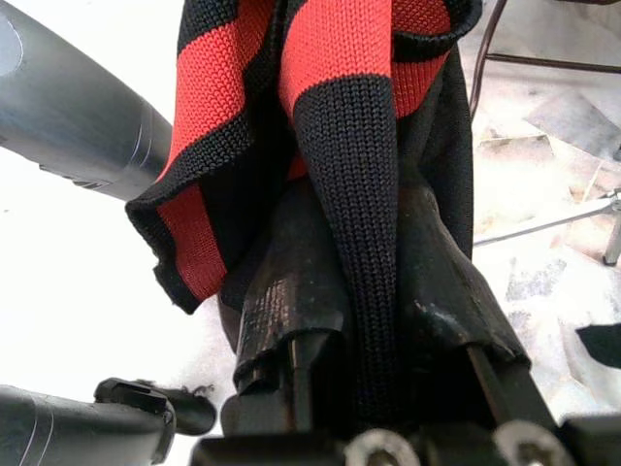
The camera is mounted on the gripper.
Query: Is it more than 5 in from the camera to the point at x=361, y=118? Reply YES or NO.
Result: NO
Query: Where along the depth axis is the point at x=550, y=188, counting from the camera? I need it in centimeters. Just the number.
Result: 98.5
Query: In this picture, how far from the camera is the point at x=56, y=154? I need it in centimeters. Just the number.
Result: 23.8
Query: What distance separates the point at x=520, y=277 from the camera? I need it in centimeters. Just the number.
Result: 89.7
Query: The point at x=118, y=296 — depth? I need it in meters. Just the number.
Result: 0.778
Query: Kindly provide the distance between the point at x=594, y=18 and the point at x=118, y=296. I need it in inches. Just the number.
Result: 61.1
